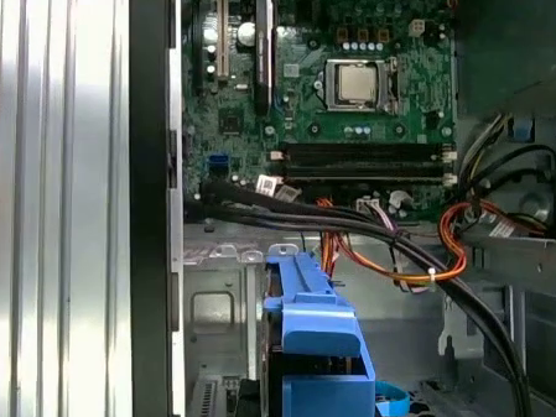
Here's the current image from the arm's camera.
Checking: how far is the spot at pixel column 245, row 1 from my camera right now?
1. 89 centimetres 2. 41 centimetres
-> 2
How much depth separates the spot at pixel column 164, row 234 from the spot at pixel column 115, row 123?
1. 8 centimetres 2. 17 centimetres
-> 2
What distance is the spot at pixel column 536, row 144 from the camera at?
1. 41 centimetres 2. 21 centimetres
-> 1
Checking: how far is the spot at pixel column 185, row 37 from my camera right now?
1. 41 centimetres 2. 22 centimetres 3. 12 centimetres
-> 1
